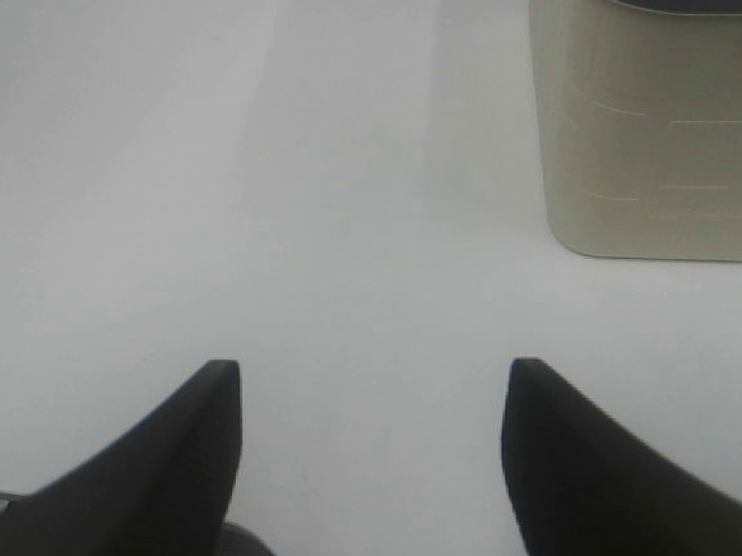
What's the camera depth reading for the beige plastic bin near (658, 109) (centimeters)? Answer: 32.1 cm
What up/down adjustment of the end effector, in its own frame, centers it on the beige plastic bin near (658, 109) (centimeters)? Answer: up by 1.8 cm
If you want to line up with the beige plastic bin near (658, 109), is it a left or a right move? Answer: right
